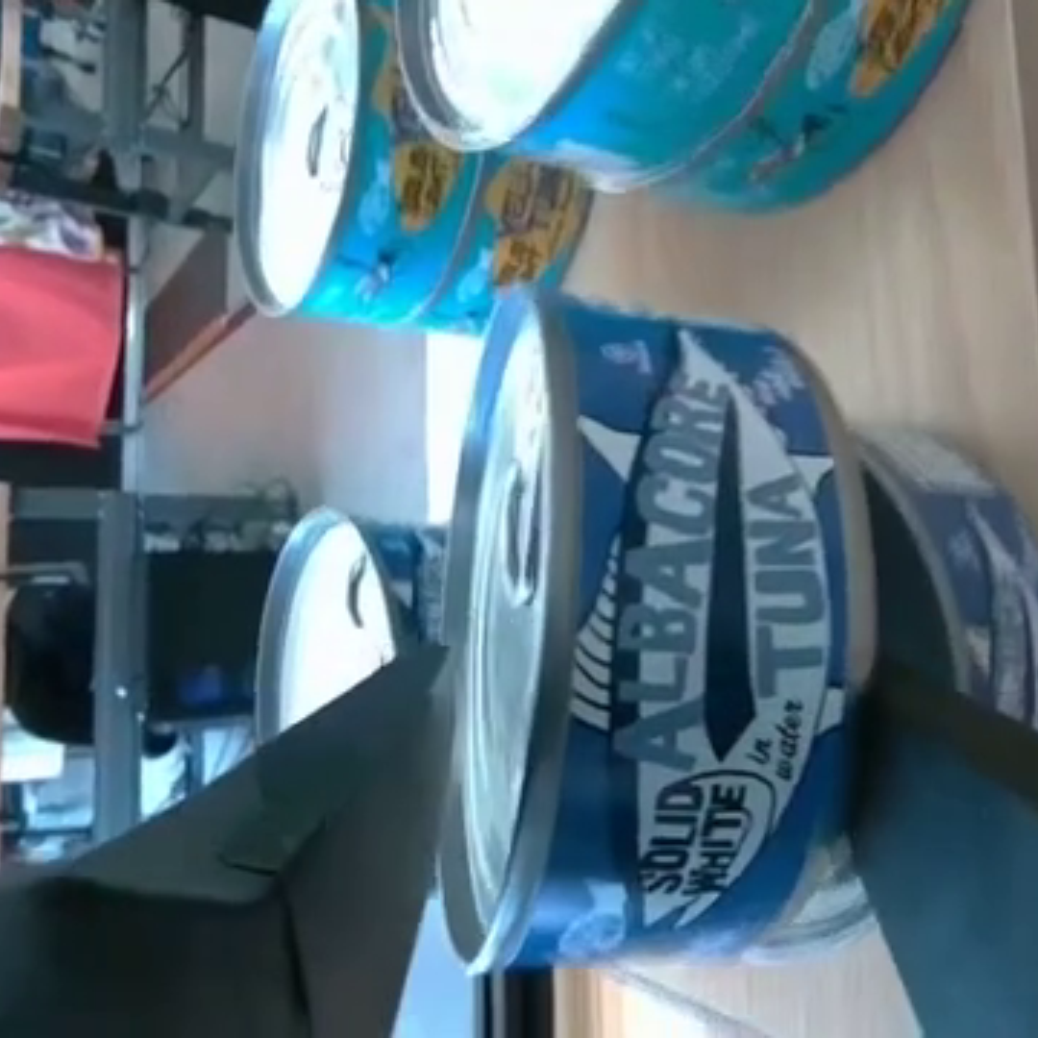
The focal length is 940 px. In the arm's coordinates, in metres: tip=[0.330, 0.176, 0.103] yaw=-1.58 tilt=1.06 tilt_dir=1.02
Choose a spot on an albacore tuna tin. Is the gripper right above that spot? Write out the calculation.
Albacore tuna tin: at (650, 650)
Spot straight below the gripper: (648, 690)
Error right in the image ≈ 0.022 m
Error up in the image ≈ 0.005 m
Image right, in the arm's axes = (cos(yaw), sin(yaw)) = (cos(-1.58), sin(-1.58)) = (-0.009, -1.000)
Image up, in the arm's axes = (-sin(yaw), cos(yaw)) = (1.000, -0.009)
Move = error right × image right + error up × image up = 0.022 × (-0.009, -1.000) + 0.005 × (1.000, -0.009) = (0.005, -0.022) m
New position = tip + move = (0.330, 0.176) + (0.005, -0.022) = (0.335, 0.154) m
Distance to move = √(0.005² + (-0.022)²) = 0.023 m
Lined up (within 0.02 m)? 0.023 ≥ 0.02, so no
